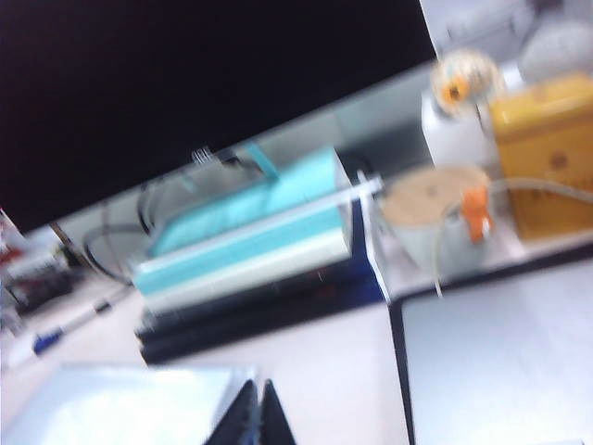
The dark monitor is out of line with the gripper, and to fix that it must be moved in the image to the right.
If the robot picked up the dark monitor, it would carry it to the yellow box seen at (542,125) by moving it to the right in the frame.
